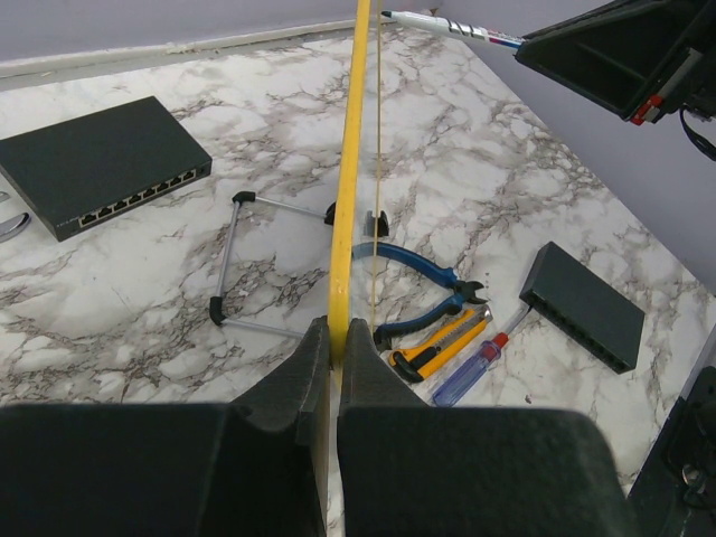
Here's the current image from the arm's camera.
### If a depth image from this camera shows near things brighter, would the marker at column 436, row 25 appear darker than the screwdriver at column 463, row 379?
no

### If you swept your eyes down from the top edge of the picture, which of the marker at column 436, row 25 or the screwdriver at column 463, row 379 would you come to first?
the marker

